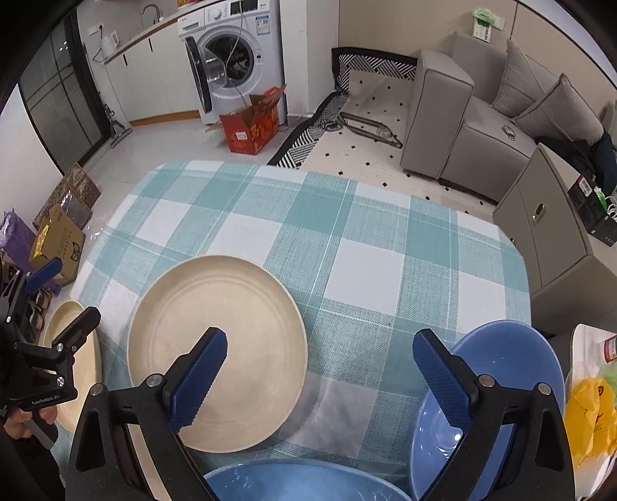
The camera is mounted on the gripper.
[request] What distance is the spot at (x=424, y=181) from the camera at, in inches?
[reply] 37.6in.
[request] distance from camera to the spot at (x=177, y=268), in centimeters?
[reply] 22.5cm, roughly.
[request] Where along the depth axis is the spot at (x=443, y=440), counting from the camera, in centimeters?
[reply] Estimated at 15.8cm.
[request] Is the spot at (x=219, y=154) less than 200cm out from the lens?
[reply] Yep.
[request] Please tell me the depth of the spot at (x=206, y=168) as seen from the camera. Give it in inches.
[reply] The spot at (x=206, y=168) sits about 13.5in away.
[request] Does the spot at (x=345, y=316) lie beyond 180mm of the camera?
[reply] Yep.
